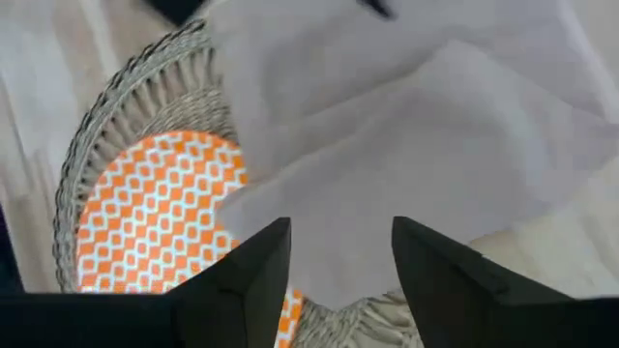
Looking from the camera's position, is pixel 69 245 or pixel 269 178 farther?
pixel 69 245

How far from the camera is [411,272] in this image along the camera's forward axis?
0.088 metres

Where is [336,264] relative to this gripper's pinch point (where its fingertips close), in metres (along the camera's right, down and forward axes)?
(0.008, 0.047, 0.123)

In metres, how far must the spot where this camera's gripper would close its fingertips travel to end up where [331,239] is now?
0.129

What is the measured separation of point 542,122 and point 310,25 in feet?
0.590

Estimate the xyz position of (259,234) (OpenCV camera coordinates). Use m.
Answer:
(-0.014, 0.016, 0.088)

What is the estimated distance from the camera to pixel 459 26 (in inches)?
8.62

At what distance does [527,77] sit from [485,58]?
0.098 feet

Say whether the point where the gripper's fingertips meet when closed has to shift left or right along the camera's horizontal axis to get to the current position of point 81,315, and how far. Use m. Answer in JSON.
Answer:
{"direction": "left", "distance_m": 0.036}

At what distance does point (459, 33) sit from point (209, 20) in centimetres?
20.4

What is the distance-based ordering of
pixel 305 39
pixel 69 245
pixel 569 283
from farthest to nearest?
pixel 69 245
pixel 305 39
pixel 569 283

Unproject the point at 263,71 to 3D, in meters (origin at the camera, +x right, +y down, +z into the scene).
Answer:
(-0.039, -0.086, 0.257)

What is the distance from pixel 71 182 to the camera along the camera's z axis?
1.030 feet

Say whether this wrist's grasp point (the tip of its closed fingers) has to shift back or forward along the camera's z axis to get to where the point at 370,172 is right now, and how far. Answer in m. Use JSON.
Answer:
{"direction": "forward", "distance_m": 0.119}

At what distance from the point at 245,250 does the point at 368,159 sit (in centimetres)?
16.7

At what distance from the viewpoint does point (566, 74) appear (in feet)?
0.659

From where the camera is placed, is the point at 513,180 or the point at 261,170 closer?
the point at 513,180

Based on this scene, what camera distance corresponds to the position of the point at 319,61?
24.6cm

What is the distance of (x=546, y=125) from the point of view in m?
0.203

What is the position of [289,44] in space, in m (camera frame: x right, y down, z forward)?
(-0.017, -0.106, 0.253)

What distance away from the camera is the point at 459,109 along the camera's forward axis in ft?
0.715

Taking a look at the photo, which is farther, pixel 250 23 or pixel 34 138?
pixel 34 138

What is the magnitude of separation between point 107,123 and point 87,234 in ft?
0.349

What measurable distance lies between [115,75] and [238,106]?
140 mm

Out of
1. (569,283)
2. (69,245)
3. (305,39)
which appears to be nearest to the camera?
(569,283)

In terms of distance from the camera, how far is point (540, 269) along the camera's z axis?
0.202m

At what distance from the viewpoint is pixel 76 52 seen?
0.319 meters
